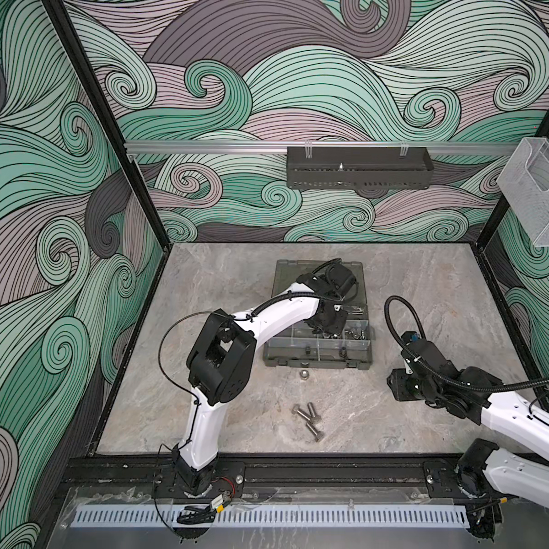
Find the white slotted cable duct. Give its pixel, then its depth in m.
(229, 515), 0.713 m
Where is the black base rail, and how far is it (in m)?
(87, 473), 0.769 m
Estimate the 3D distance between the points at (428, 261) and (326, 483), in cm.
77.4
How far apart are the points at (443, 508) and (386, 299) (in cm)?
47.6
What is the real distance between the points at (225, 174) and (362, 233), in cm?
52.9
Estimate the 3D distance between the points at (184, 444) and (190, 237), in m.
0.811
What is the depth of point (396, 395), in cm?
71.2
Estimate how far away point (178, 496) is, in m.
0.725
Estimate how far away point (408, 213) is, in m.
1.188
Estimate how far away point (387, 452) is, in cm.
79.5
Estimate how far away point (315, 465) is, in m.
0.781
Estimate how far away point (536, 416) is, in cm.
49.7
